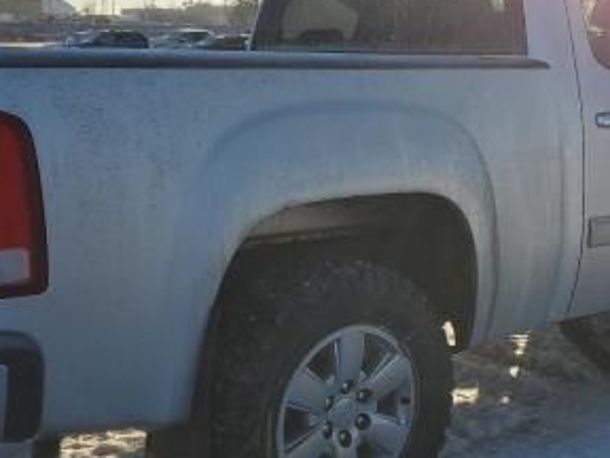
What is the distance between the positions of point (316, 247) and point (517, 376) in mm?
1728

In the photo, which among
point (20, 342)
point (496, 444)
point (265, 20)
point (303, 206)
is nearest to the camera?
point (20, 342)

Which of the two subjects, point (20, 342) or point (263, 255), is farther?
point (263, 255)

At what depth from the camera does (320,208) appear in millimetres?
2736

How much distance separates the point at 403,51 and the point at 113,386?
6.39ft

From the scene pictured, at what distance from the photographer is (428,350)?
2.91 meters

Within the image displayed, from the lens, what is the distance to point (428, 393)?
2940 millimetres

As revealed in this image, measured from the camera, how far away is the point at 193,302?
8.03 feet

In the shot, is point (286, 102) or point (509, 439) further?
point (509, 439)

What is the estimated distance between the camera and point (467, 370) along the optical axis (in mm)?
4363

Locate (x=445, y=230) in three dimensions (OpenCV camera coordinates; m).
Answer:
(0.45, 0.00, 3.08)

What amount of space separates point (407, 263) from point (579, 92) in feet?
2.70

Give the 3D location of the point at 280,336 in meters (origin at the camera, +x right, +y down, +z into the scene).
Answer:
(-0.06, 0.28, 2.60)

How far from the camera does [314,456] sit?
277 cm

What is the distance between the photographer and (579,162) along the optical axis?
125 inches

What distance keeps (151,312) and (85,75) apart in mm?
589

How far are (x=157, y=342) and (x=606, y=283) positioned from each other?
5.74 ft

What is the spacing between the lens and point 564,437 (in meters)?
3.63

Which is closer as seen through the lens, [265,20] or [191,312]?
[191,312]

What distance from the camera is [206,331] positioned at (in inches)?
99.3

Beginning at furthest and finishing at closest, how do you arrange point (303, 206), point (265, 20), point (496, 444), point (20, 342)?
point (265, 20), point (496, 444), point (303, 206), point (20, 342)

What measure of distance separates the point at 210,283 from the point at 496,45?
1.52m

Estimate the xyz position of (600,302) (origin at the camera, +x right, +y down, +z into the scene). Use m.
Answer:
(1.07, 0.27, 3.45)
